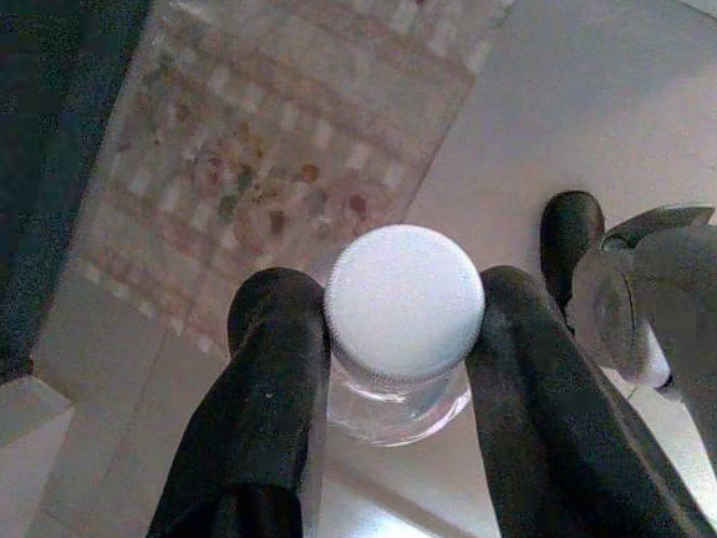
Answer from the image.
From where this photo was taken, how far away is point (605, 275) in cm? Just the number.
31
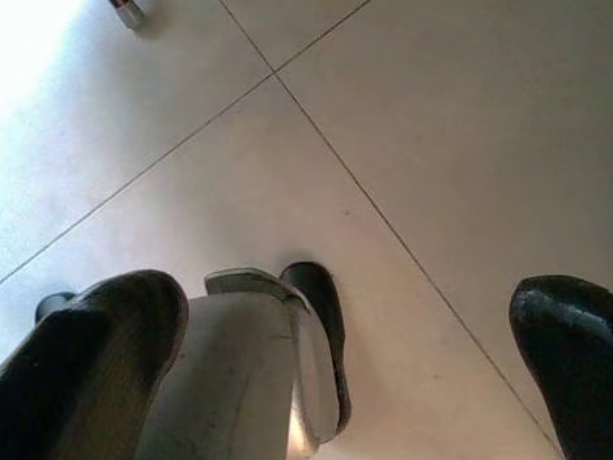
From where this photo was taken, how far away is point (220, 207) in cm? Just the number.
61
